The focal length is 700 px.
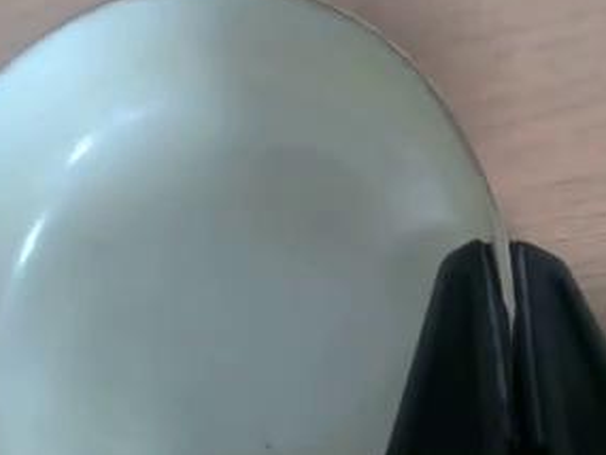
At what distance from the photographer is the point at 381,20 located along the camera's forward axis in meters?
0.17

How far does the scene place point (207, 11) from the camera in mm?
161

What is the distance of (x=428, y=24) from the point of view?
16.8 cm

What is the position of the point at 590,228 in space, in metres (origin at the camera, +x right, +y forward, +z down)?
(0.057, 0.132, 0.000)

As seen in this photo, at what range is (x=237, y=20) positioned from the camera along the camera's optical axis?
159 millimetres

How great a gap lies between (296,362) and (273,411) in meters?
0.01

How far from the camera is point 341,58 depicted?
149mm

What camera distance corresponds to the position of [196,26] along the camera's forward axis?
0.539 feet

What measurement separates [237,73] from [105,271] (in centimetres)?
5.6

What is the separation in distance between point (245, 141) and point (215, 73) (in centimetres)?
1.6

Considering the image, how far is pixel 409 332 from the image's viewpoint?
5.52 inches

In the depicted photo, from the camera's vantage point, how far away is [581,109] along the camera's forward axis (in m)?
0.14

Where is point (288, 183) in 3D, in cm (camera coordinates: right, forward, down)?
(-0.3, 16.0, -0.9)

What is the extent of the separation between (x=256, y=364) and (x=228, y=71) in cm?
6.5
